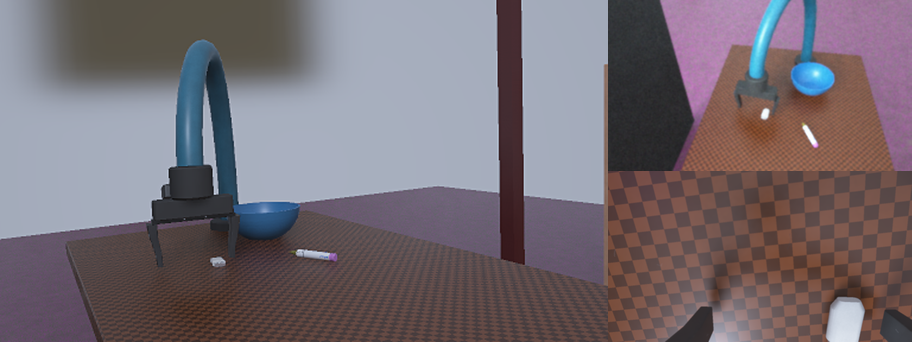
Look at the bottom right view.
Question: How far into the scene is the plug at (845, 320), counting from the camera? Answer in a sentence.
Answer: The distance from the camera to the plug at (845, 320) is 10.8 cm.

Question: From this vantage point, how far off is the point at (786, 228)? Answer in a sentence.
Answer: The distance from the camera to the point at (786, 228) is 10.3 cm.

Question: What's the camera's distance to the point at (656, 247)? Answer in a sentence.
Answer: In camera coordinates, the point at (656, 247) has a depth of 10.7 cm.

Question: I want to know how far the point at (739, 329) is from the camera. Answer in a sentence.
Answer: From where the picture was taken, the point at (739, 329) is about 12.2 cm away.

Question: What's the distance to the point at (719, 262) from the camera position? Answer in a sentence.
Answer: The camera depth at the point at (719, 262) is 10.9 cm.

